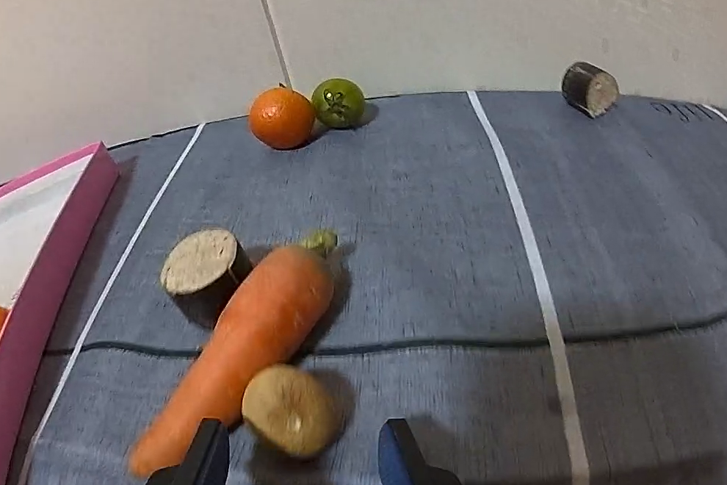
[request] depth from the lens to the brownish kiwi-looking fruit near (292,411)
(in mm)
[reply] approx. 123 millimeters
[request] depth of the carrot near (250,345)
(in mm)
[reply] approx. 141 millimeters
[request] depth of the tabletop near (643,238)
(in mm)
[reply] approx. 153 millimeters
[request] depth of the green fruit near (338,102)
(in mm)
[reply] approx. 245 millimeters
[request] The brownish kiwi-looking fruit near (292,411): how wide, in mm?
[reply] approx. 29 millimeters
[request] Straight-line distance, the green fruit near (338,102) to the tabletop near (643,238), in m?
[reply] approx. 0.18 meters
